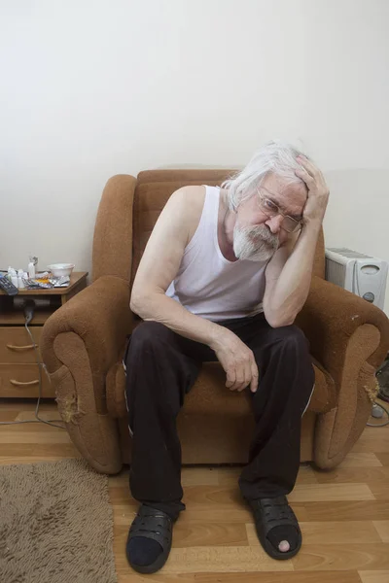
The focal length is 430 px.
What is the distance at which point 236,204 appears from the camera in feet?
3.71

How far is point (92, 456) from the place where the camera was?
1310mm

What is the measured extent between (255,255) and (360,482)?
2.65 ft

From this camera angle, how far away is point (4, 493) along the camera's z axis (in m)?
1.28

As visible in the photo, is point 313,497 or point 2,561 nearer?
point 2,561

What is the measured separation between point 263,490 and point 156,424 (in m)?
0.36

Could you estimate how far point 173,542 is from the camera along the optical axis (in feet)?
3.68

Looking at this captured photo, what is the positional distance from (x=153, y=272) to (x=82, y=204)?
2.96 feet

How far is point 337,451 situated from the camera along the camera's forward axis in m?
1.33

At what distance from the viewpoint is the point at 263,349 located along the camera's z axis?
1.13m

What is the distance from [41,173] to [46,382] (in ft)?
2.90

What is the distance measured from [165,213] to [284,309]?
1.37 feet

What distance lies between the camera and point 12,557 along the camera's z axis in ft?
3.51

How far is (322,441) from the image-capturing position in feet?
4.32

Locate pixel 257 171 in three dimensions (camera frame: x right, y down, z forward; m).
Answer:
(0.16, -0.30, 1.08)

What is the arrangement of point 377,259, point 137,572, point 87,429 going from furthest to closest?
point 377,259
point 87,429
point 137,572

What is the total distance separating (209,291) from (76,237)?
2.93 feet

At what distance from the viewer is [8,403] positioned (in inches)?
71.6

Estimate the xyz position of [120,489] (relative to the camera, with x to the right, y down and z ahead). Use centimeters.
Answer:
(-23, 60, 131)

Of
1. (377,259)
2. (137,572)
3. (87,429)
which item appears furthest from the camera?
(377,259)

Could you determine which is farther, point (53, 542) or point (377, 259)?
point (377, 259)

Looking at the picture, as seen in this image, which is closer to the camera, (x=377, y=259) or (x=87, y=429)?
(x=87, y=429)

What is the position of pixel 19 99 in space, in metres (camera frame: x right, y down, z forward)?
(-0.72, -0.80, 1.79)
